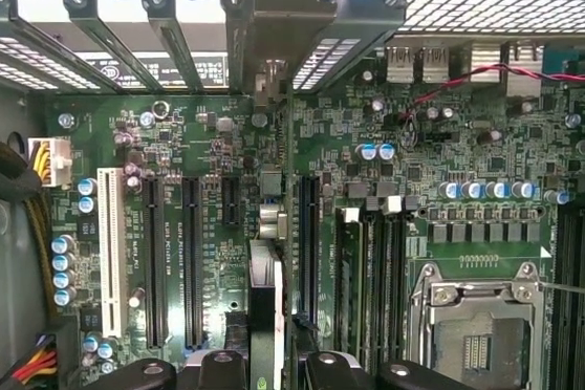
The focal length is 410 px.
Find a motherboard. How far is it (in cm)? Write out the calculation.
Location: (415, 239)
Edges: (54, 227), (556, 250)
Span in pixels = sqrt((556 - 54)**2 + (250 - 227)**2) = 503 px
True span ~ 27.4 cm
Depth = focal length * true span / span in pixels = 410 * 27.4 / 503 = 22.3 cm
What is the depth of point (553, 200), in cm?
22.1
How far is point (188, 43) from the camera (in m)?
0.134
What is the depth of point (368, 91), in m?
0.216
